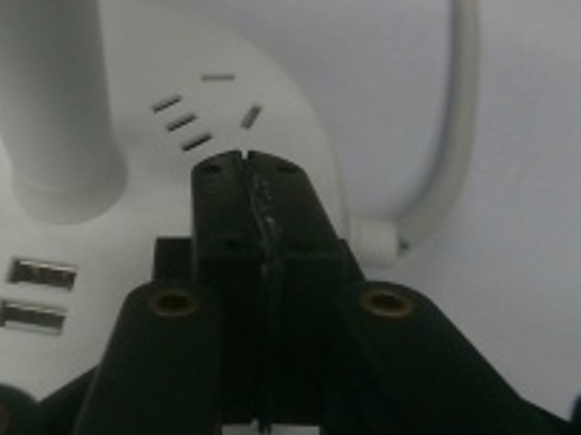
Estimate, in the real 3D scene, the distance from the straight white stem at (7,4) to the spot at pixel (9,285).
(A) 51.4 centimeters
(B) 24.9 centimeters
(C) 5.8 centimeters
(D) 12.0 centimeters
C
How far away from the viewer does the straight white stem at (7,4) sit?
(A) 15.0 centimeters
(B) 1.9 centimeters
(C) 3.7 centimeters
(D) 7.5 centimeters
D
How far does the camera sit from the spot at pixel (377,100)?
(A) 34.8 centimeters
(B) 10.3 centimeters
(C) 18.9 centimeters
C
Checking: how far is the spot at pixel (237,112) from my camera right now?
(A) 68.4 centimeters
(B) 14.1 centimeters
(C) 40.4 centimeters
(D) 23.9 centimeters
B
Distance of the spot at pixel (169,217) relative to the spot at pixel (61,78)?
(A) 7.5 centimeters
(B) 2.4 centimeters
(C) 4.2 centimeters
C
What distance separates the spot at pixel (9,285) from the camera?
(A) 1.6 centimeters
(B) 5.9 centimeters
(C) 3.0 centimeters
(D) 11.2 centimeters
D
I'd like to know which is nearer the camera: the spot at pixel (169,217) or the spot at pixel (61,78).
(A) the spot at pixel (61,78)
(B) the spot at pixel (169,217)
A
